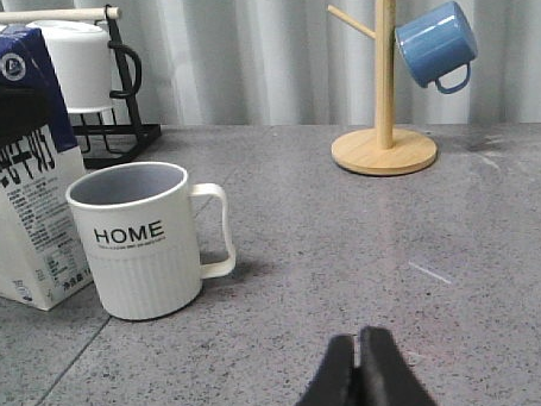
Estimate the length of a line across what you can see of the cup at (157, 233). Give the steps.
Physical span ≈ 11.9 cm
Edge pixels: (133, 162), (183, 307)
Apparent span = sqrt((183 - 133)^2 + (307 - 162)^2) = 153 px
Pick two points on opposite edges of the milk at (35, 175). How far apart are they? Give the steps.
Physical span ≈ 20.7 cm
Edge pixels: (35, 27), (35, 307)
Apparent span = 307 - 27 = 280 px
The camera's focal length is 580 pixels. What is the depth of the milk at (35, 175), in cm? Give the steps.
Depth = focal length * physical span / apparent span = 580 * 20.7 / 280 = 42.9 cm
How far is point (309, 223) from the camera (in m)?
0.56
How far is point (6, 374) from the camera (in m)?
0.39
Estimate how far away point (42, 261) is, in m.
0.44
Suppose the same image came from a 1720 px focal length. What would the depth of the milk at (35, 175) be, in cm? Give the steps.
Depth = focal length * physical span / apparent span = 1720 * 20.7 / 280 = 127.2 cm
